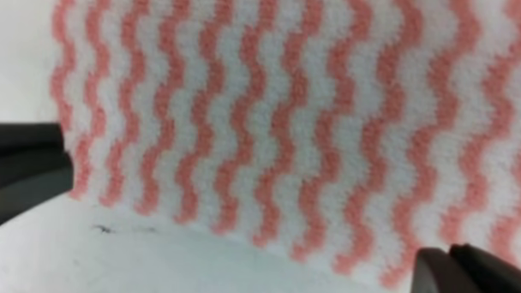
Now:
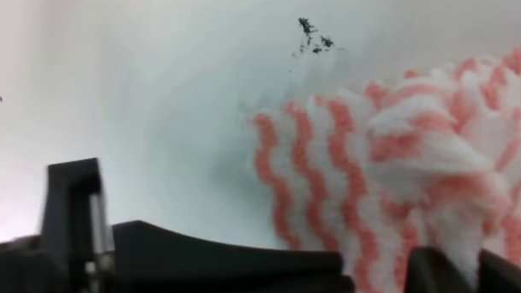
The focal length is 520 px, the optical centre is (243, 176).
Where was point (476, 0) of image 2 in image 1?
out of view
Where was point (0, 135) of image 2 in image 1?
out of view
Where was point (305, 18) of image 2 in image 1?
out of view
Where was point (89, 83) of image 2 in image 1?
out of view
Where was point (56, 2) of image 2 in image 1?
out of view
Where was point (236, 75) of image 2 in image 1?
out of view
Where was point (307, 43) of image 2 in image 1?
out of view
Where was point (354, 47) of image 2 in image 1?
out of view
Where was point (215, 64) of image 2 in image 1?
out of view
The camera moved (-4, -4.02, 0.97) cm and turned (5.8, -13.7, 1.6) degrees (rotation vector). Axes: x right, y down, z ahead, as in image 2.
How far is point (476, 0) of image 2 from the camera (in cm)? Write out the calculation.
Same point in image 1: out of view, so can't triangulate
Depth by eye: about 15.9 cm
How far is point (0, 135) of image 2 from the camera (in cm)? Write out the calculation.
Same point in image 1: out of view, so can't triangulate
Depth by eye: about 28.7 cm
